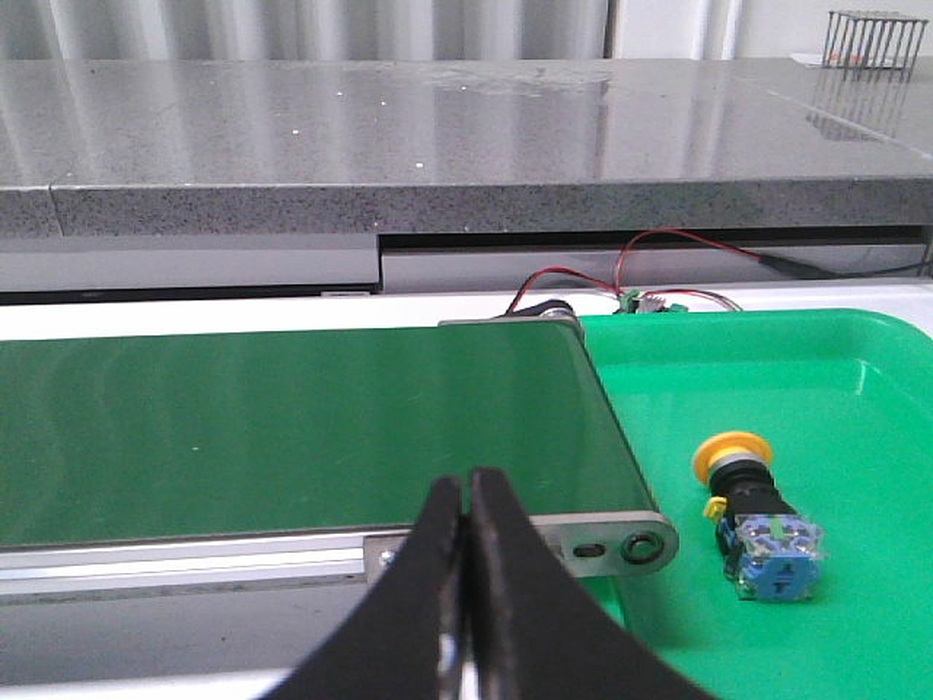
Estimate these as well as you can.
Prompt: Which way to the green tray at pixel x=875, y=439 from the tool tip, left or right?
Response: Right.

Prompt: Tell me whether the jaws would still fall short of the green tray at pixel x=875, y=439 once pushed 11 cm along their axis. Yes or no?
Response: Yes.

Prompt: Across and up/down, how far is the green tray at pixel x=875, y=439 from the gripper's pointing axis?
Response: Right by 22.3 cm and down by 12.1 cm.

